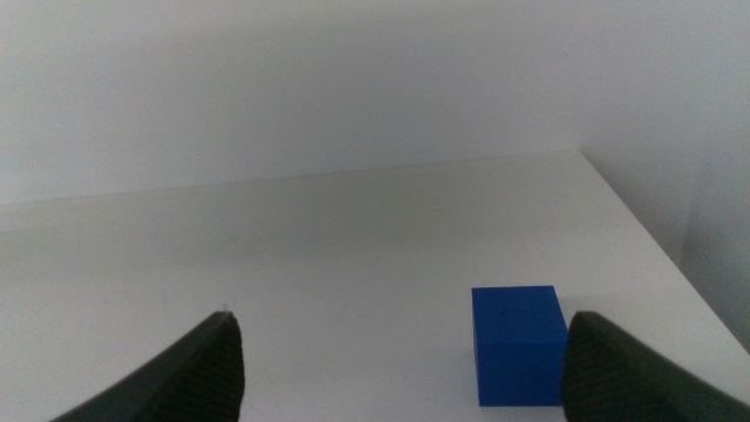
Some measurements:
<question>lateral offset of the cube from the gripper fingers? In metres, please.</question>
<answer>0.071 metres to the right</answer>
<question>From the fingertips, how far forward (along the gripper axis) is the cube? In metres, please.</question>
<answer>about 0.144 metres</answer>
